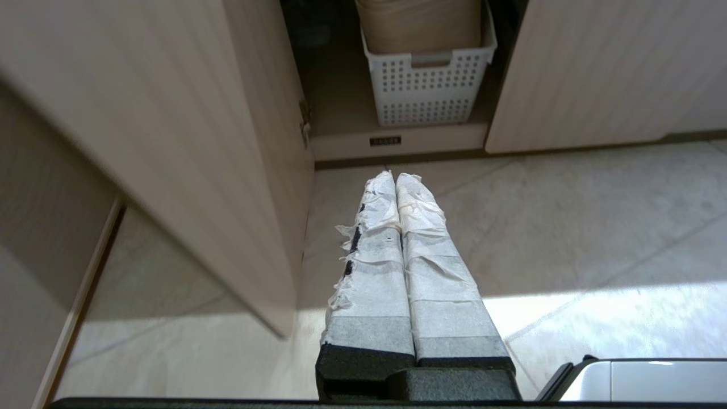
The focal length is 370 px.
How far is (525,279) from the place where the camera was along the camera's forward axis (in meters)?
0.742

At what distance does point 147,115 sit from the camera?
0.286m

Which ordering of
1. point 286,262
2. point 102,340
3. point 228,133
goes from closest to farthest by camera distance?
point 228,133 → point 286,262 → point 102,340

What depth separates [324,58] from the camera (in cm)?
104.5

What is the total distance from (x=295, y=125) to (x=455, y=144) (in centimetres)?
38.4

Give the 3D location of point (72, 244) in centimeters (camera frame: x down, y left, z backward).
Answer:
(6.8, 59.3, -75.5)

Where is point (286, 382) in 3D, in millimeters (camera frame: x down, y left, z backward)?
(313, 138, -677)

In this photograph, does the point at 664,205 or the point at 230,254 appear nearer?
the point at 230,254

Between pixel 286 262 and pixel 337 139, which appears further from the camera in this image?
pixel 337 139

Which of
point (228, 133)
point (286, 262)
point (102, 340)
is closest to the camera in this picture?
point (228, 133)

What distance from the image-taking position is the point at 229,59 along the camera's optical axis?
0.427 metres

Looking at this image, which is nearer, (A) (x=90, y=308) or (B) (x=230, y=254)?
(B) (x=230, y=254)

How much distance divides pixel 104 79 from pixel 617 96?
84.2 cm

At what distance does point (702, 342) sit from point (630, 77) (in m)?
0.495

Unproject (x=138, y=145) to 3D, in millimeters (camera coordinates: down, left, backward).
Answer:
(-49, 167, -276)

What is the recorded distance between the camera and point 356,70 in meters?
1.001

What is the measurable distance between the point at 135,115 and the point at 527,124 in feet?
2.429

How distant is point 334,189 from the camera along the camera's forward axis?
35.38 inches

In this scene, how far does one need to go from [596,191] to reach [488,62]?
1.290 ft

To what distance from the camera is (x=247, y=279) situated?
470 millimetres

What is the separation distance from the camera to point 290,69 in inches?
26.93

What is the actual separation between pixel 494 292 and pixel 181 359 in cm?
61.9

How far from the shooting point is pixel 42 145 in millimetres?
700
